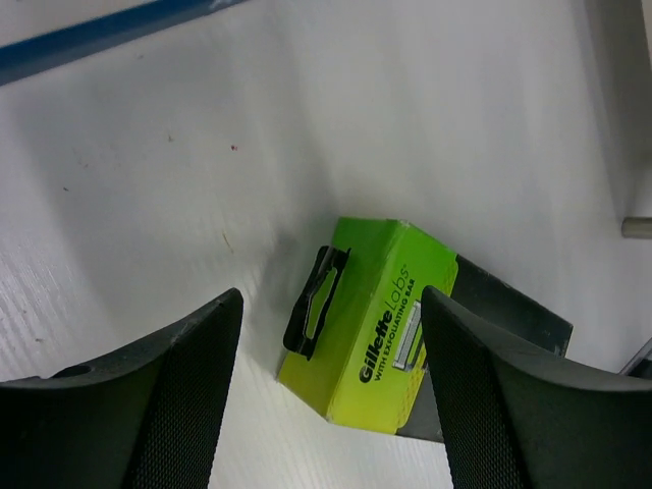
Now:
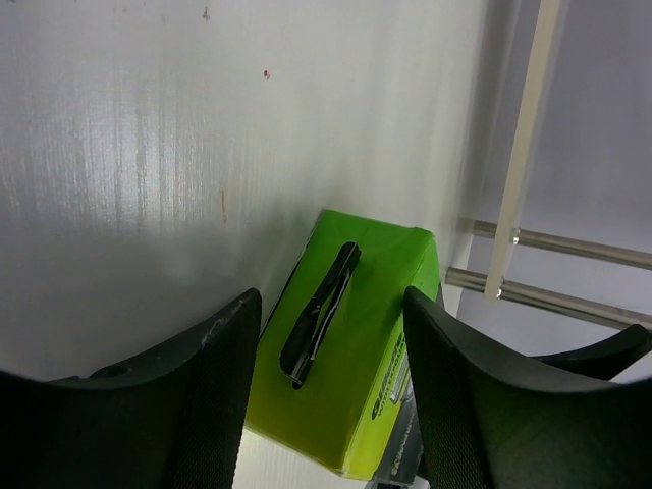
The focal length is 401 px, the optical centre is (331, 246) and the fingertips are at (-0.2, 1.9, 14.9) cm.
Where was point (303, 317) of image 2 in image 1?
[296, 308]
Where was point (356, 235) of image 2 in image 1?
[353, 235]
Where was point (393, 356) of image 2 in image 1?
[382, 331]
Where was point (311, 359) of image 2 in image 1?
[310, 338]
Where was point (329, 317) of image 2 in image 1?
[324, 305]
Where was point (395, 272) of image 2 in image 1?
[370, 262]
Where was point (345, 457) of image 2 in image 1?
[329, 409]
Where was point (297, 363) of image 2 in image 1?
[299, 342]
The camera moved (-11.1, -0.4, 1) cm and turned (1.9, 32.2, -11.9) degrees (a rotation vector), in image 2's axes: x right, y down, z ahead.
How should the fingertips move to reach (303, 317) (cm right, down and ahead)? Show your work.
Match in image 1: (296, 308)
Lens distortion: small
Without the rotation = (296, 308) rotated by (-1.9, -32.2, 11.9) degrees = (8, 301)
Disparity in x = 8 - 303 = -295 px
Pixels from centre = 8 - 331 = -323 px
Depth = (focal length * move right - pixels from centre * move ahead) / disparity = (401 * (-11.1) - (-323) * 1) / (-295) = (-4451.1 - (-323)) / (-295) = -4128.1 / (-295) = 14.0 cm
Right of the camera = (x - centre x) * depth / focal length = (303 - 331) * 14.0 / 401 = -1.0 cm
Down from the camera = (y - centre y) * depth / focal length = (317 - 246) * 14.0 / 401 = 2.5 cm
Offset = (right, down, depth) - fingertips = (-1.0, 2.5, 14.0) - (-0.2, 1.9, 14.9) = (-0.8, 0.6, -0.9) cm
Between the fingers? yes
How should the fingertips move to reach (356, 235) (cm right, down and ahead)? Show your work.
Match in image 1: (353, 235)
Lens distortion: small
Without the rotation = (353, 235) rotated by (-1.9, -32.2, 11.9) degrees = (111, 227)
Disparity in x = 111 - 356 = -245 px
Pixels from centre = 111 - 331 = -220 px
Depth = (focal length * move right - pixels from centre * move ahead) / disparity = (401 * (-11.1) - (-220) * 1) / (-245) = (-4451.1 - (-220)) / (-245) = -4231.1 / (-245) = 17.3 cm
Right of the camera = (x - centre x) * depth / focal length = (356 - 331) * 17.3 / 401 = 1.1 cm
Down from the camera = (y - centre y) * depth / focal length = (235 - 246) * 17.3 / 401 = -0.5 cm
Offset = (right, down, depth) - fingertips = (1.1, -0.5, 17.3) - (-0.2, 1.9, 14.9) = (1.3, -2.4, 2.4) cm
Between the fingers? no
